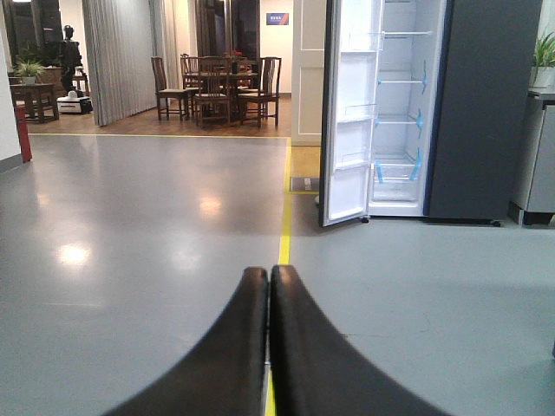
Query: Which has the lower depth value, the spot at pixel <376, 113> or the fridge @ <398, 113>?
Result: the spot at pixel <376, 113>
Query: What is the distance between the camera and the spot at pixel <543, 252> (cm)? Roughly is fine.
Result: 231cm
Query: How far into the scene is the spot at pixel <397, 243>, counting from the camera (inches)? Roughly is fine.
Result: 95in
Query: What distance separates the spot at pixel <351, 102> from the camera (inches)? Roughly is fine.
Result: 95in
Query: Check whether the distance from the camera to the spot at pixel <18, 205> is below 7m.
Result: yes
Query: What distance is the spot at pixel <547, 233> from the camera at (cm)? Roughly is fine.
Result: 255cm
